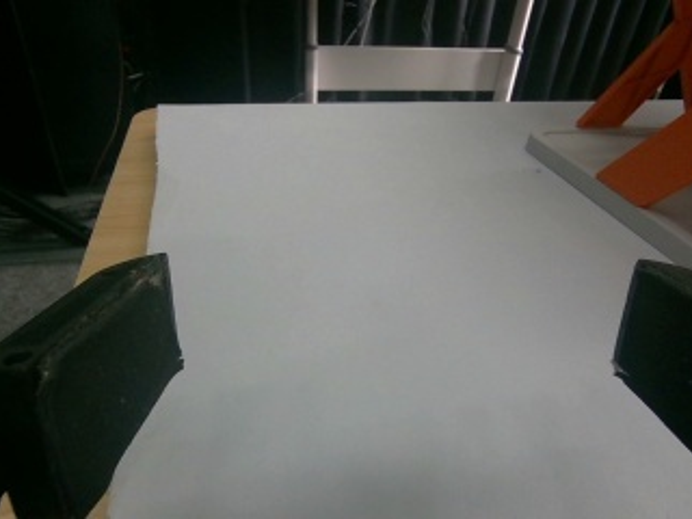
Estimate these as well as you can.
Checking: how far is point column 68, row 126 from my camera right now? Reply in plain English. It's roughly 133.1 cm from the lens.
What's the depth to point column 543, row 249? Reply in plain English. 23.7 cm.
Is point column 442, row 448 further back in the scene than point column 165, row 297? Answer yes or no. yes
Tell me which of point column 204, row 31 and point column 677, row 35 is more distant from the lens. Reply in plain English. That's point column 204, row 31.
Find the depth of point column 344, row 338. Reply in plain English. It's 18.0 cm away.
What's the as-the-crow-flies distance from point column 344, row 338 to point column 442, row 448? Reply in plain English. I get 5.5 cm.
